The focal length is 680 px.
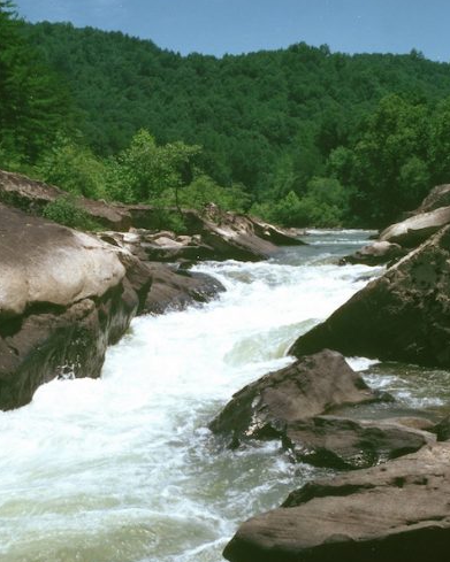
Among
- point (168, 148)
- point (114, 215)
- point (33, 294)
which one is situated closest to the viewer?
point (33, 294)

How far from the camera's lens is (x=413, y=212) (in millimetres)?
52278

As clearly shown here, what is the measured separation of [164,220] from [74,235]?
616 inches

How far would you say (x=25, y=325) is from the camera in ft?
31.0

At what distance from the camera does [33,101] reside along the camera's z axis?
29.7 m

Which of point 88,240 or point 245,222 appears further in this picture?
point 245,222

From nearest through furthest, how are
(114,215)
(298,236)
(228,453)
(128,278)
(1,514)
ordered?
1. (1,514)
2. (228,453)
3. (128,278)
4. (114,215)
5. (298,236)

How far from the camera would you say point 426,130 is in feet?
212

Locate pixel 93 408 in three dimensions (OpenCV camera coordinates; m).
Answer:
(-1.87, 1.82, 9.43)

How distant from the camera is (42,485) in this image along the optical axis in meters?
6.73

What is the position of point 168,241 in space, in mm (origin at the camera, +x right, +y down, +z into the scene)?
(-1997, -1326, 23976)

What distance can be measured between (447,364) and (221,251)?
15371 millimetres

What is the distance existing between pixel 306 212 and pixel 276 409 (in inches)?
2519

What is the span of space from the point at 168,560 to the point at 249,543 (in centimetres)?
77

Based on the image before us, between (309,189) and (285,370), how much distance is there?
73844mm

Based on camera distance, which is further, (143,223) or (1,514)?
(143,223)

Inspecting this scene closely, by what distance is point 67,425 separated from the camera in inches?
338

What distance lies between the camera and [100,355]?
11.2 metres

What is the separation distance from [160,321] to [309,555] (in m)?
10.3

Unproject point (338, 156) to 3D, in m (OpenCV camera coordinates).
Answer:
(12.86, -13.97, 82.42)

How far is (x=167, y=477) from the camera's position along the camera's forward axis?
690 centimetres

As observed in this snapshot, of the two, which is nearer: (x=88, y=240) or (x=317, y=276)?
(x=88, y=240)

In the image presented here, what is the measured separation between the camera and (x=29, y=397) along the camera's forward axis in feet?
30.4
